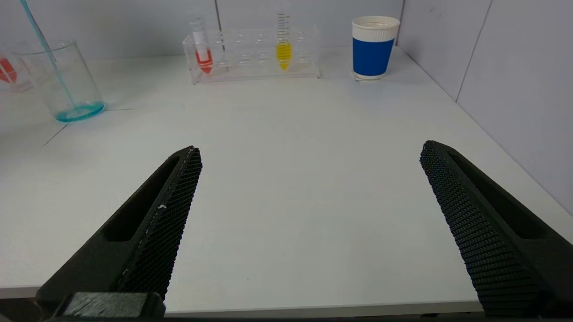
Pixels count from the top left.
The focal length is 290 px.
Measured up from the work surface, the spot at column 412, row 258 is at 0mm.
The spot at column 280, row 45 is 57mm above the work surface.
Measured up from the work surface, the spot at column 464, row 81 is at 34mm.
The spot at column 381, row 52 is 50mm above the work surface.
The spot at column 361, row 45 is 61mm above the work surface.
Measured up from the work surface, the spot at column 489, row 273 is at 140mm.
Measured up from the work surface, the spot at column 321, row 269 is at 0mm.
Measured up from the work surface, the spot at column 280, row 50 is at 50mm.
